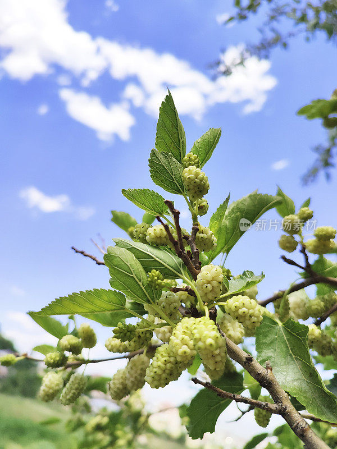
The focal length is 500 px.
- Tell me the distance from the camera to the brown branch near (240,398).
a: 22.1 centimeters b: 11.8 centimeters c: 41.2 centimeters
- a
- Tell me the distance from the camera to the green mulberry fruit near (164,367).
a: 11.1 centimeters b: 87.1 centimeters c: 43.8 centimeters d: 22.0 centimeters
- d
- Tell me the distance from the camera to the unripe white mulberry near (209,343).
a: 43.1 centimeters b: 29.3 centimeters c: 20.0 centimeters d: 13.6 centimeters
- c
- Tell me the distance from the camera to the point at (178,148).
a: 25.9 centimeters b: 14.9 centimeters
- a
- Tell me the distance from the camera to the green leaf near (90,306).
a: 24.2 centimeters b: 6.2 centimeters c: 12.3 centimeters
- a
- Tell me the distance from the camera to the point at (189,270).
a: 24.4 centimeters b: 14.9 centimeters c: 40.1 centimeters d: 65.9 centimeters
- a
